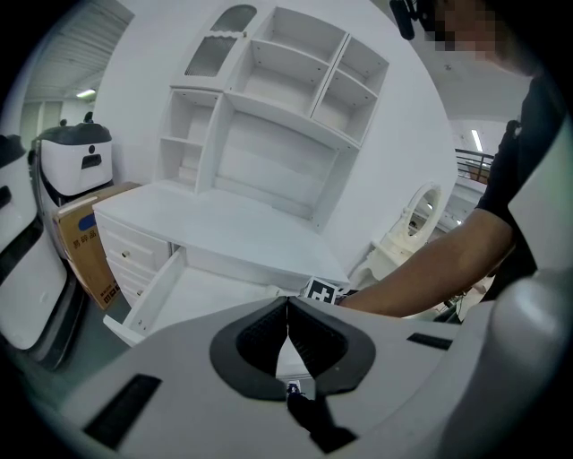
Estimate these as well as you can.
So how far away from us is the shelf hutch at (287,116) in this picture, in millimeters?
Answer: about 538 millimeters
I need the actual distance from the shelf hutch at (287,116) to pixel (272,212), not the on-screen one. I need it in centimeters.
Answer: about 51.5 centimeters
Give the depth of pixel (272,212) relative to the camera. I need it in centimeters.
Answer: about 78.9 centimeters
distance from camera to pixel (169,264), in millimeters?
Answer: about 289 millimeters
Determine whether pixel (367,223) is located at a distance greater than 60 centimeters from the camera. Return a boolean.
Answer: true
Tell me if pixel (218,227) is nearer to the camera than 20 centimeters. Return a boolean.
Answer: false
